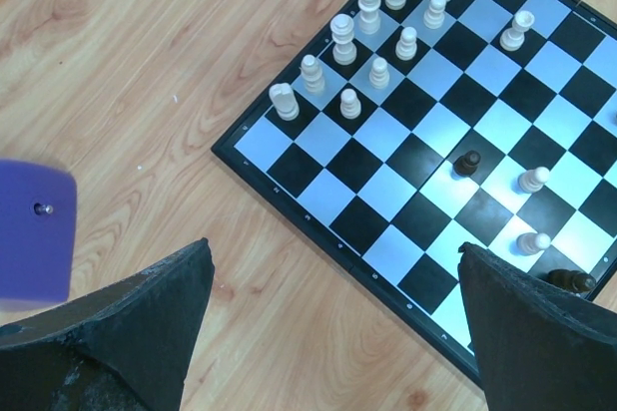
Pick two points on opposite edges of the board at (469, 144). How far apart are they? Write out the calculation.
Actual size ≈ 27.9 cm
Endpoints: (355, 276), (590, 7)
Apparent size = √((590 - 355)² + (276 - 7)²) = 357 px
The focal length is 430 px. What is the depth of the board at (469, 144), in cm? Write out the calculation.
Depth = focal length · actual size / apparent size = 430 · 27.9 / 357 = 33.6 cm
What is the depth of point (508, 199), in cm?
31.3
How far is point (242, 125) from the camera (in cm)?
33.4
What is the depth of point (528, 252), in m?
0.299
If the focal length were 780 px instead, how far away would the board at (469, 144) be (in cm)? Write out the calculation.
Depth = focal length · actual size / apparent size = 780 · 27.9 / 357 = 61.0 cm
